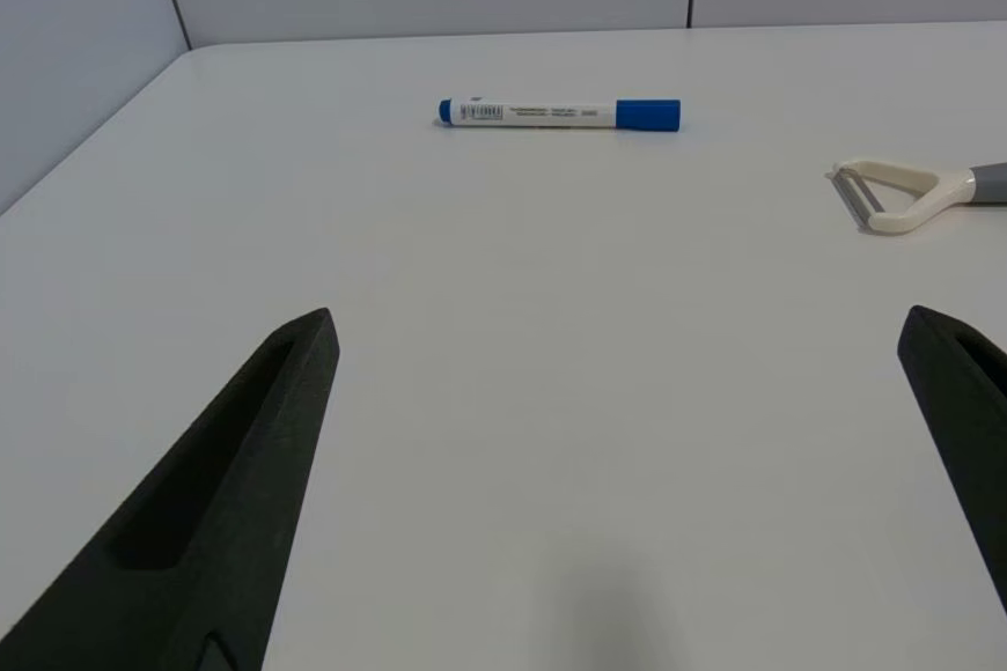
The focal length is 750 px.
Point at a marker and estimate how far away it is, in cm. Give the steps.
Position in the image: (461, 113)
Edge pixels: (439, 112), (679, 115)
Apparent span = √((679 − 439)² + (115 − 112)²) = 240 px
Physical span ≈ 14.7 cm
Distance from the camera = focal length × physical span ÷ apparent span = 750 × 14.7 ÷ 240 = 45.9 cm
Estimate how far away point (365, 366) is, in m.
0.291
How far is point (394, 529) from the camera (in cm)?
23.2
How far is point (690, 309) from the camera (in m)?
0.313
